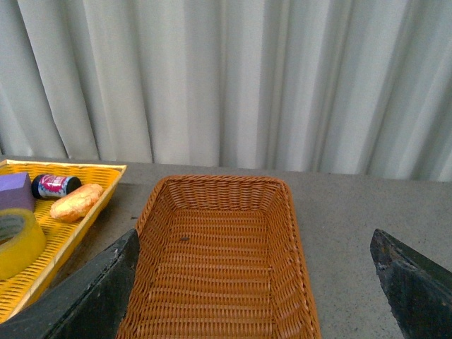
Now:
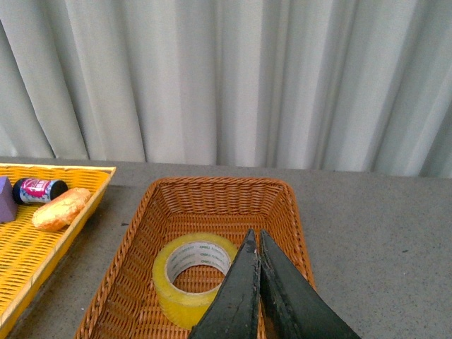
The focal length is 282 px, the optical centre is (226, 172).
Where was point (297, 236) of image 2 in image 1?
[292, 227]
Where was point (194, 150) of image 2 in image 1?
[198, 152]
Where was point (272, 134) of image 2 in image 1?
[272, 138]
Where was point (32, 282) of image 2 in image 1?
[54, 262]
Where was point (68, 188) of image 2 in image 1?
[82, 184]
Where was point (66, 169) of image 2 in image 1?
[80, 167]
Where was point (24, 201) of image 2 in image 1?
[42, 195]
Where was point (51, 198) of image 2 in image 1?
[66, 193]
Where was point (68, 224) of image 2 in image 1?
[82, 216]
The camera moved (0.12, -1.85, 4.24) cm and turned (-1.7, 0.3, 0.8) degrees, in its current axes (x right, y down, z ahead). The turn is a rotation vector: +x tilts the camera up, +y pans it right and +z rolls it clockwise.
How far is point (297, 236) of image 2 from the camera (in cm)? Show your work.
Same point in image 1: (292, 227)
Lens distortion: small
With the camera's turn undone = (292, 227) rotated by (1.7, -0.3, -0.8) degrees = (291, 217)
Disparity in y = 217 - 236 = -19 px
Pixels from centre = 217 - 172 = 45 px
Depth = (focal length · move down - pixels from centre · move ahead) / disparity = (282 · (-1.85) - 45 · 4.24) / (-19) = (-521.7 - 190.8) / (-19) = -712.5 / (-19) = 37.5 cm
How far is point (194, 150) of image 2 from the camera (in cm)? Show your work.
Same point in image 1: (198, 152)
Lens distortion: small
With the camera's turn undone = (198, 152) rotated by (1.7, -0.3, -0.8) degrees = (196, 144)
Disparity in y = 144 - 150 = -6 px, too small to triangulate
Estimated depth ≈ 65.0 cm
